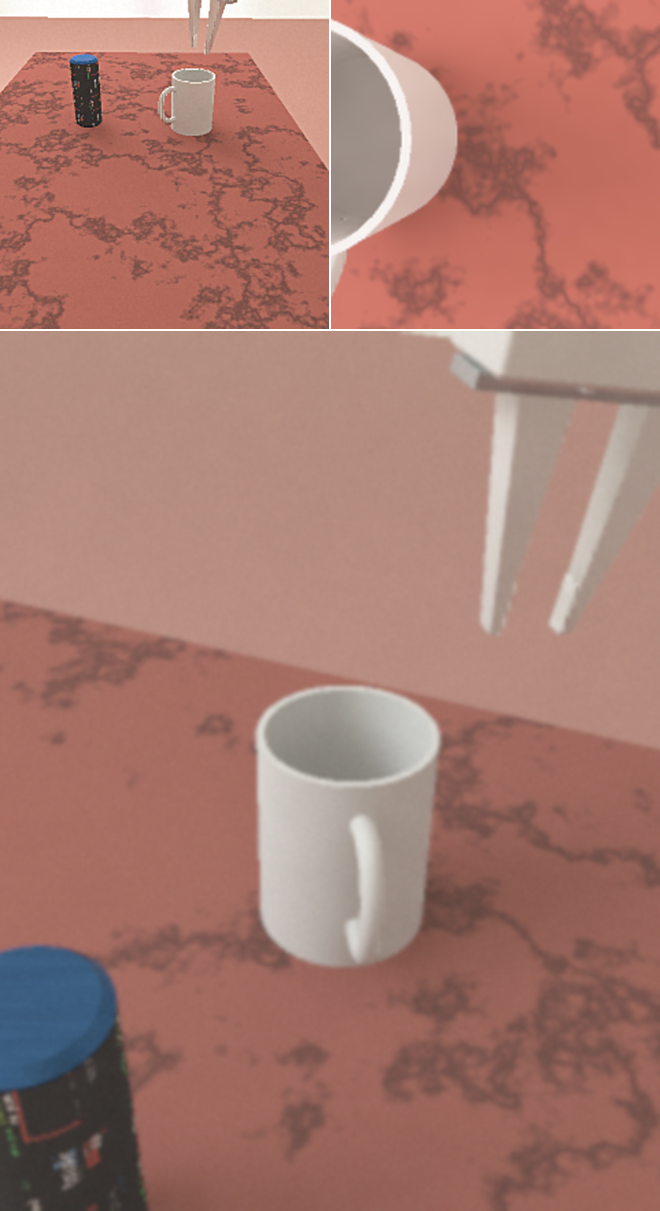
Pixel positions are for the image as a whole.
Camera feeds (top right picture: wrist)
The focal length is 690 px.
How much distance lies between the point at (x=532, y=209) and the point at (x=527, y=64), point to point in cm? ~6.8 cm
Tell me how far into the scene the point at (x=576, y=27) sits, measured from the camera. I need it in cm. ~31.8 cm
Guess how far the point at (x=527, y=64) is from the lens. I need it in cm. ~32.1 cm
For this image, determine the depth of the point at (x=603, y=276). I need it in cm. ~32.2 cm
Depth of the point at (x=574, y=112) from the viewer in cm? ~32.0 cm
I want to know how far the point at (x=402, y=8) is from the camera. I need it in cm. ~32.4 cm
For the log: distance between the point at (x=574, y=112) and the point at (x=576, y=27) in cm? ~3.9 cm
